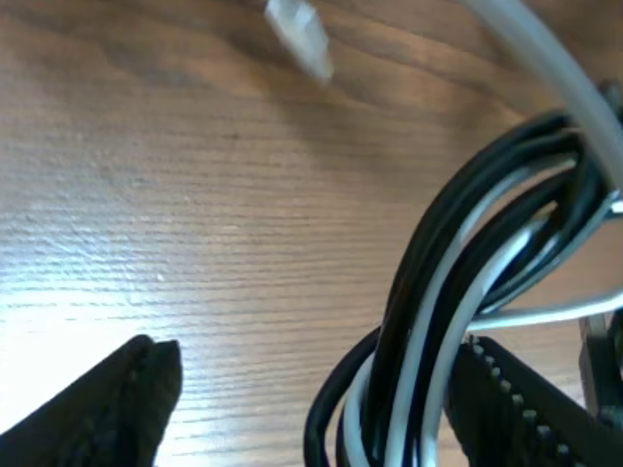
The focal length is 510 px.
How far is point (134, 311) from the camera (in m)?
0.196
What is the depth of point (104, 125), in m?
0.181
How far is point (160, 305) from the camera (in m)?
0.199
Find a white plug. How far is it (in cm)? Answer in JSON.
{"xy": [294, 18], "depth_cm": 20.1}
